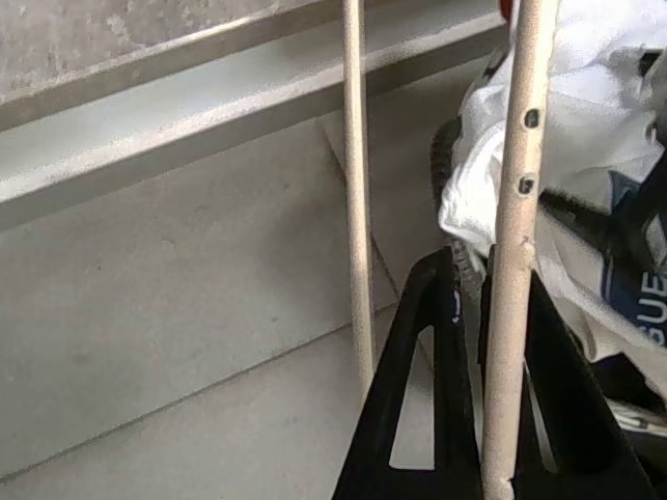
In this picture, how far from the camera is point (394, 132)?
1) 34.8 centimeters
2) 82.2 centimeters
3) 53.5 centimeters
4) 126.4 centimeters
2
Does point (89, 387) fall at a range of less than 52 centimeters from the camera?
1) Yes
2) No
2
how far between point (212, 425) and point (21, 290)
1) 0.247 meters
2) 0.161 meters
1
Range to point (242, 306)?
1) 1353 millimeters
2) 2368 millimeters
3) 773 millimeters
3
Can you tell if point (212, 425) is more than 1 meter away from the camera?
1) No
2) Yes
1
